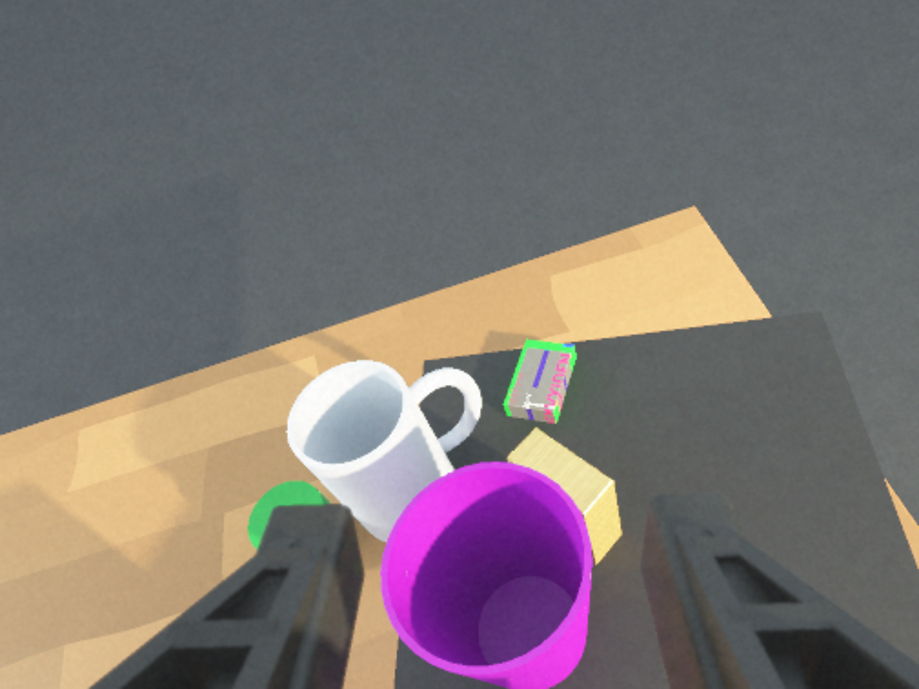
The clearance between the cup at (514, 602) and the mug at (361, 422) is 4 cm.
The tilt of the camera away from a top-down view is 41°.
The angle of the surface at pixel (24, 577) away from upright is 90°.
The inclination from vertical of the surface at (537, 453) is 90°.
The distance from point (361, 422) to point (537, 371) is 12 cm.
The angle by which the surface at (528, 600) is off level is 0°.
